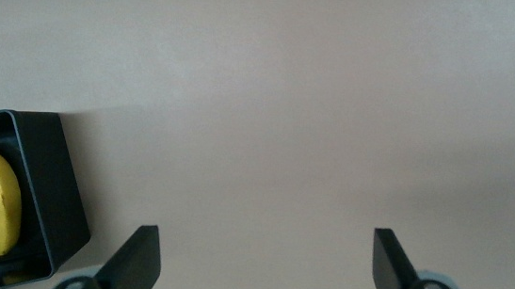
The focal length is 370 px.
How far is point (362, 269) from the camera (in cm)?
57.7
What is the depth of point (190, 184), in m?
0.59
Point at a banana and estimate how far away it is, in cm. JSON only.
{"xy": [6, 202], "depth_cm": 54.7}
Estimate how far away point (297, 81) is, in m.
0.58
